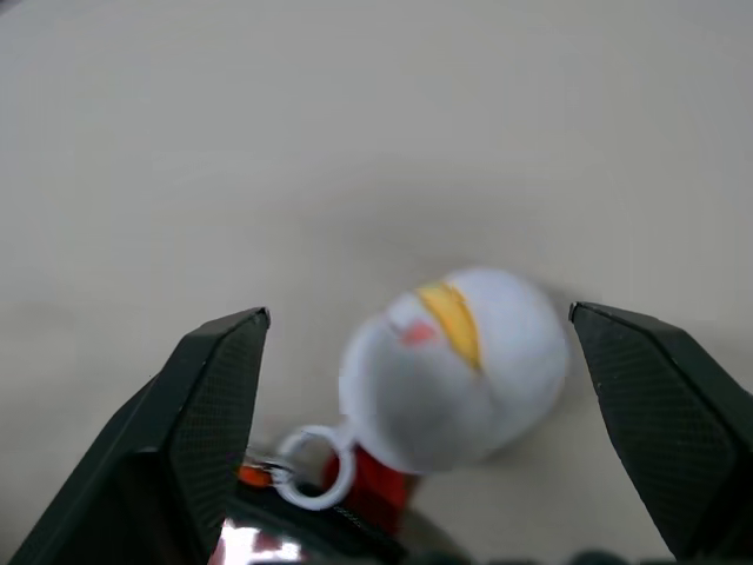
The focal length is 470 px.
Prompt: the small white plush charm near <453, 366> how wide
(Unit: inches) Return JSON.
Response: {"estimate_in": 2.4}

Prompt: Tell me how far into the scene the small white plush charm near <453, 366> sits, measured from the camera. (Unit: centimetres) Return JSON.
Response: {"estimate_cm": 11.1}

